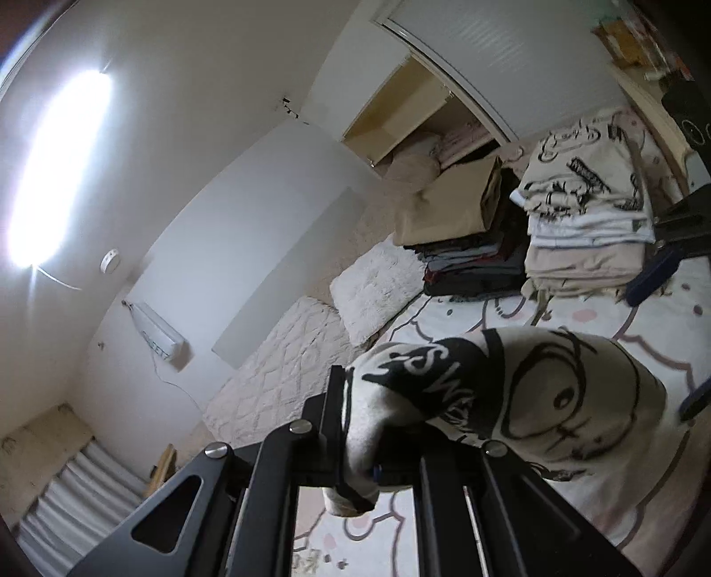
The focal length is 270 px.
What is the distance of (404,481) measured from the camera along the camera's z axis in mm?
66

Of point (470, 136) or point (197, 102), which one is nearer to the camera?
point (197, 102)

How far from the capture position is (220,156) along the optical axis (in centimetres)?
111.8

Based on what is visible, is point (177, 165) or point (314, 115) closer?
point (177, 165)

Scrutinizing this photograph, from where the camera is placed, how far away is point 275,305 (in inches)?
51.13

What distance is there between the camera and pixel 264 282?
1287mm

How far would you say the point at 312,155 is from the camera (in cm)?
143.6

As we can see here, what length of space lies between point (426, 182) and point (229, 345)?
4.115 ft

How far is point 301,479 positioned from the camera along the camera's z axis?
64 millimetres

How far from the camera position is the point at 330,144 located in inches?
58.45

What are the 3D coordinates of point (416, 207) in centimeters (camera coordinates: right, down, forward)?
(15.6, -23.7, 63.1)

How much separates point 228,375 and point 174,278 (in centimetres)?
54.0

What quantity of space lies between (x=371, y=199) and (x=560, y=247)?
1.187m

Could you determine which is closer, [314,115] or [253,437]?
[253,437]

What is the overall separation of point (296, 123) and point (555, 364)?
1.790m

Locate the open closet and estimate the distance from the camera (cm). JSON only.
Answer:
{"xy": [400, 115], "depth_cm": 140.5}

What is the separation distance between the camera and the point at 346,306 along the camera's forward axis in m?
0.968

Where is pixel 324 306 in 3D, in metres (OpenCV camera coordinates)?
(-0.112, 0.011, 1.075)
